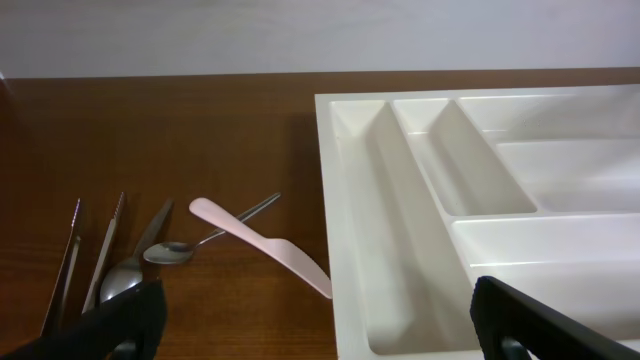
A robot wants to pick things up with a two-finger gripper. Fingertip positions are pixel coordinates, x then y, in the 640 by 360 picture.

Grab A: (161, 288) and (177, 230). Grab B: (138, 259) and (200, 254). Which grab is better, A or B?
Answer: A

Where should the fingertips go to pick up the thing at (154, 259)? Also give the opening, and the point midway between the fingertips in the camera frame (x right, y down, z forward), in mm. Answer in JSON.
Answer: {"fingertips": [[167, 277], [174, 239]], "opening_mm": 42, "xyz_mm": [-133, 68, 286]}

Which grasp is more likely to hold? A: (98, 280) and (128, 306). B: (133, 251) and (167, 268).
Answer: A

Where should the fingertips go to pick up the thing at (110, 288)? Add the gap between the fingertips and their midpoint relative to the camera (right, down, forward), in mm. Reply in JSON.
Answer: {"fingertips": [[94, 274], [155, 297]], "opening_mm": 64, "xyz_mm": [-162, 86, 264]}

